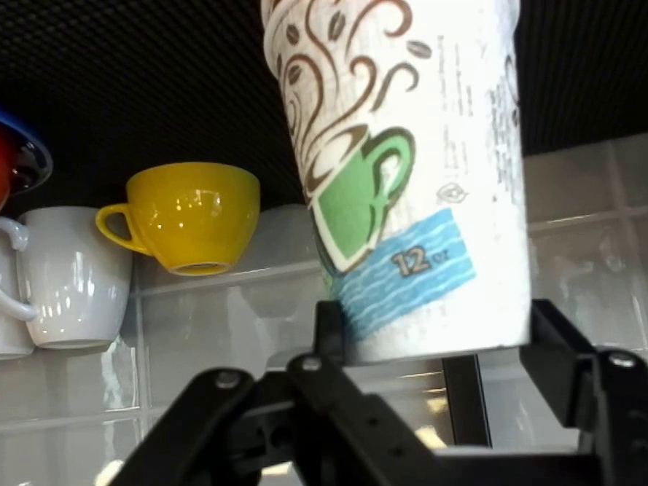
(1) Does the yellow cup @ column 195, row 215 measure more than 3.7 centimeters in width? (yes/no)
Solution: Yes
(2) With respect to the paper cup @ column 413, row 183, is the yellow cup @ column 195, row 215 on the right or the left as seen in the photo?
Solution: Left
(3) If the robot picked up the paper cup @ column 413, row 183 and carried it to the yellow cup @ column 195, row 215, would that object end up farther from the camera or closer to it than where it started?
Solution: Farther
